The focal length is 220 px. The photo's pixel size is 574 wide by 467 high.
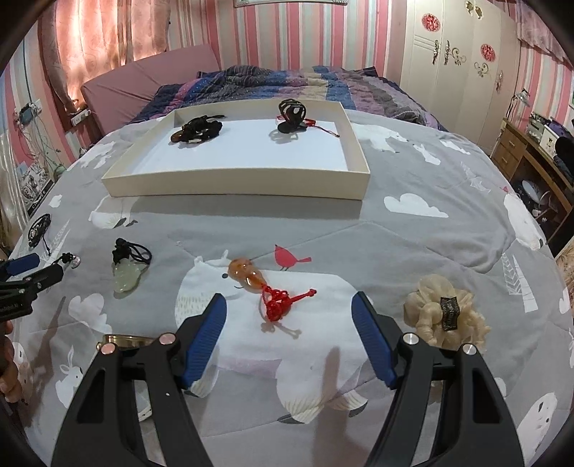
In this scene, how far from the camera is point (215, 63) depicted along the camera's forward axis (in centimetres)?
212.4

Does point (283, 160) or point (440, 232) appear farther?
point (283, 160)

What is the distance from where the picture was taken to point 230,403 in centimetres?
10.5

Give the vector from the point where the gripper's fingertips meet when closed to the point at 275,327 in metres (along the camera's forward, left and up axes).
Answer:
(0.010, 0.009, -0.024)

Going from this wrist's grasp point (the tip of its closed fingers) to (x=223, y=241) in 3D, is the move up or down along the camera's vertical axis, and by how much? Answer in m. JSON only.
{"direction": "up", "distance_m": 0.032}

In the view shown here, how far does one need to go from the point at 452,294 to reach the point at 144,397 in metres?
0.237

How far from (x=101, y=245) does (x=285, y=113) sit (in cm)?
30.8

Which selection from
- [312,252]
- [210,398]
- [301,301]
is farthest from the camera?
[312,252]

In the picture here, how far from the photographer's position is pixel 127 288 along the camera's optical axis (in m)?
0.150

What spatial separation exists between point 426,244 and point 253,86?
1.732m

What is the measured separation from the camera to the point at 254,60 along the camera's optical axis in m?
2.161

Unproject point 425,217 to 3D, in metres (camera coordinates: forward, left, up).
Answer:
(0.203, -0.147, 0.019)

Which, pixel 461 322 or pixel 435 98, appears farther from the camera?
pixel 435 98

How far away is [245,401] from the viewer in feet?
0.350

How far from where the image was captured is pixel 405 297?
0.149 meters

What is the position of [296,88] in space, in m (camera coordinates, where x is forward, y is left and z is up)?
(1.226, -0.059, 0.970)

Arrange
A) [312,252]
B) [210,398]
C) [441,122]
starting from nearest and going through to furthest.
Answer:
1. [210,398]
2. [312,252]
3. [441,122]

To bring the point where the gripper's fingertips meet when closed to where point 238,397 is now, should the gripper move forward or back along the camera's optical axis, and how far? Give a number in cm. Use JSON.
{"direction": "back", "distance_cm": 2.1}

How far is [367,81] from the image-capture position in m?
1.560

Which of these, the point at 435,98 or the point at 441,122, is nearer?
the point at 435,98

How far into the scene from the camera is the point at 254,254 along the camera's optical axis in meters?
0.177

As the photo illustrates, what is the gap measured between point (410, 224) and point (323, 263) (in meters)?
0.104

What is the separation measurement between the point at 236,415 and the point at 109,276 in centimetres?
16.8

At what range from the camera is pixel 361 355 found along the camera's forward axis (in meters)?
0.125

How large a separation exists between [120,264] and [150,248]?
0.034 metres

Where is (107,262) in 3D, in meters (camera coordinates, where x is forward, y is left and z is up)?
(0.169, 0.184, -0.027)

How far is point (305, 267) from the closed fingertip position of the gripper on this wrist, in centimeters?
4.4
